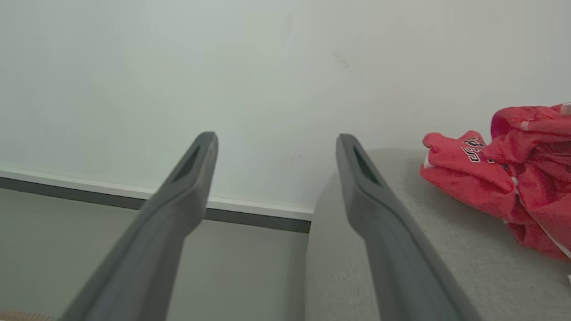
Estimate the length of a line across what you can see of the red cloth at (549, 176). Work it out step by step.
True size ≈ 13.6 cm
Opposite edges: (549, 107), (549, 256)
Apparent size = 256 - 107 = 149 px
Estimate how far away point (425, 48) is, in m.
0.516
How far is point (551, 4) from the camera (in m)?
0.460
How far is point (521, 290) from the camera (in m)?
0.239
